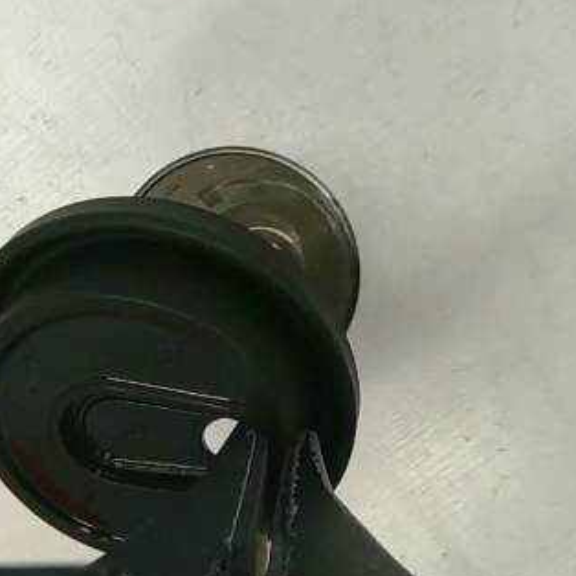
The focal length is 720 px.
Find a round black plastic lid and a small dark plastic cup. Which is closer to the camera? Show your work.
Round black plastic lid: pixel (140, 371), depth ≈ 13.8 cm
Small dark plastic cup: pixel (265, 206), depth ≈ 25.0 cm
Depths: 13.8 < 25.0
Answer: round black plastic lid
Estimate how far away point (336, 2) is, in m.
0.33
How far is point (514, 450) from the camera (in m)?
0.35
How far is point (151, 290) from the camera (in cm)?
13.0
